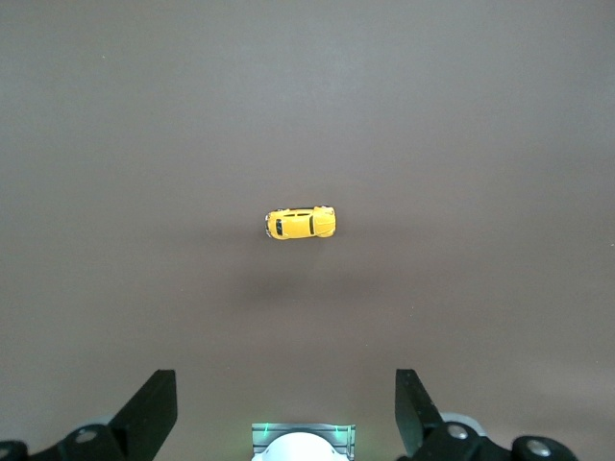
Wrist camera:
how wide is the yellow car, more than 20 millimetres? (yes/no)
Yes.

Actual length of the yellow car, please. I need it in millimeters. Tell me briefly.
Around 107 millimetres, longest side.

